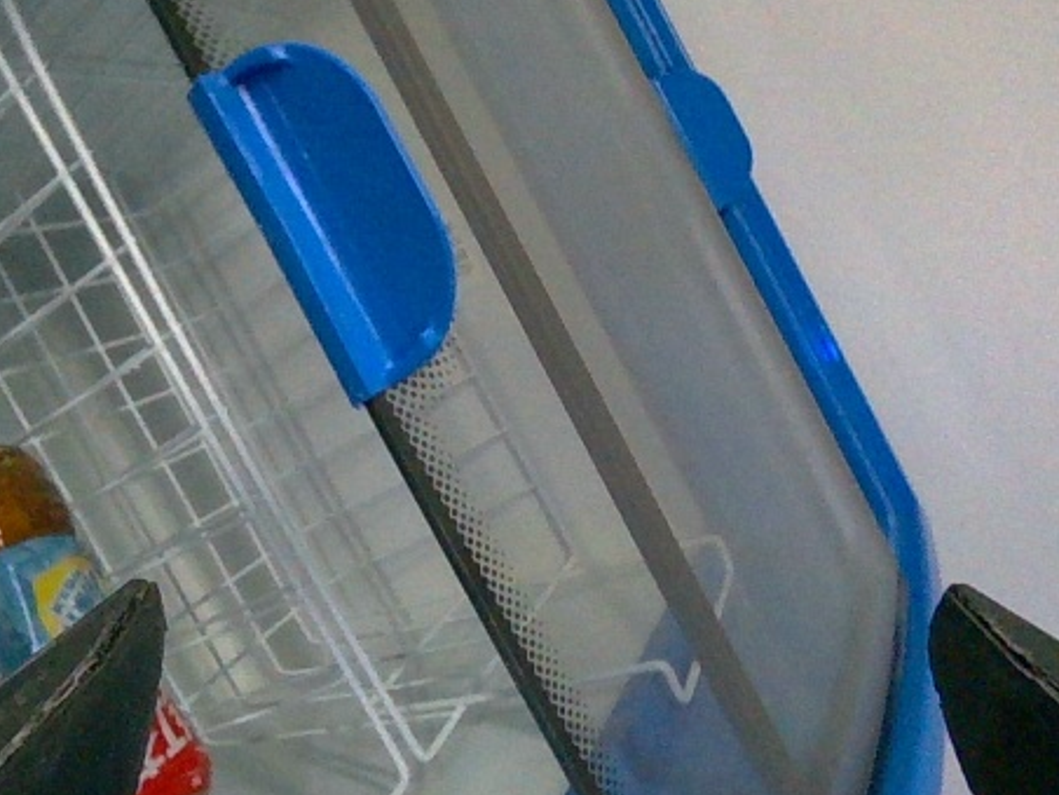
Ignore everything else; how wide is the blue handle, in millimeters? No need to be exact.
36 mm.
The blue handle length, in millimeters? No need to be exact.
76 mm.
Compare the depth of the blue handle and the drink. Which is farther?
The drink.
